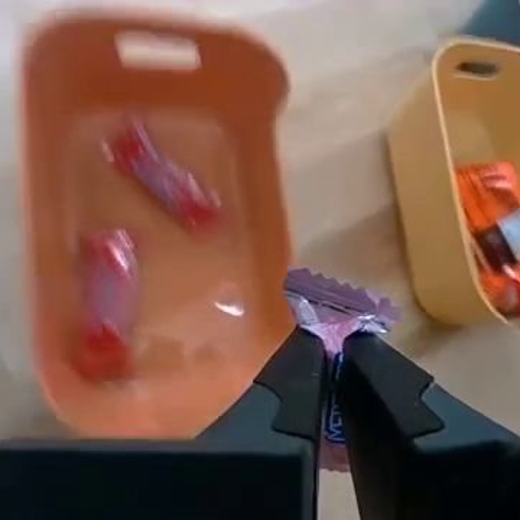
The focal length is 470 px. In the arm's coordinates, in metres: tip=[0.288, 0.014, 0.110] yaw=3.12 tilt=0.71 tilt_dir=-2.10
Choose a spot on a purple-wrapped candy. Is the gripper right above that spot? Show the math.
Purple-wrapped candy: pixel (334, 306)
Going straight down, the gripper lands at: (212, 367)
Offset right in the image ≈ -0.002 m
Offset up in the image ≈ 0.008 m
Image right, in the arm's axes = (cos(yaw), sin(yaw)) = (cos(3.12), sin(3.12)) = (-1.000, 0.022)
Image up, in the arm's axes = (-sin(yaw), cos(yaw)) = (-0.022, -1.000)
Move = offset right × image right + offset up × image up = -0.002 × (-1.000, 0.022) + 0.008 × (-0.022, -1.000) = (0.002, -0.008) m
New position = tip + move = (0.288, 0.014) + (0.002, -0.008) = (0.290, 0.006) m
Length of the move = √(0.002² + (-0.008)²) = 0.008 m
Lined up (within 0.02 m)? 0.008 < 0.02, so yes
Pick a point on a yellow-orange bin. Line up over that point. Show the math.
Yellow-orange bin: pixel (493, 188)
Going straight down, the gripper lands at: (212, 367)
Offset right in the image ≈ 0.150 m
Offset up in the image ≈ 0.100 m
Image right, in the arm's axes = (cos(yaw), sin(yaw)) = (cos(3.12), sin(3.12)) = (-1.000, 0.022)
Image up, in the arm's axes = (-sin(yaw), cos(yaw)) = (-0.022, -1.000)
Move = offset right × image right + offset up × image up = 0.150 × (-1.000, 0.022) + 0.100 × (-0.022, -1.000) = (-0.152, -0.097) m
New position = tip + move = (0.288, 0.014) + (-0.152, -0.097) = (0.136, -0.083) m
Length of the move = √((-0.152)² + (-0.097)²) = 0.180 m
Already lined up (within 0.02 m)? 0.180 ≥ 0.02, so no
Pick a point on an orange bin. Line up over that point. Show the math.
Orange bin: pixel (150, 217)
Going straight down, the gripper lands at: (212, 367)
Offset right in the image ≈ -0.034 m
Offset up in the image ≈ 0.070 m
Image right, in the arm's axes = (cos(yaw), sin(yaw)) = (cos(3.12), sin(3.12)) = (-1.000, 0.022)
Image up, in the arm's axes = (-sin(yaw), cos(yaw)) = (-0.022, -1.000)
Move = offset right × image right + offset up × image up = -0.034 × (-1.000, 0.022) + 0.070 × (-0.022, -1.000) = (0.032, -0.071) m
New position = tip + move = (0.288, 0.014) + (0.032, -0.071) = (0.320, -0.057) m
Length of the move = √(0.032² + (-0.071)²) = 0.078 m
Already lined up (within 0.02 m)? 0.078 ≥ 0.02, so no
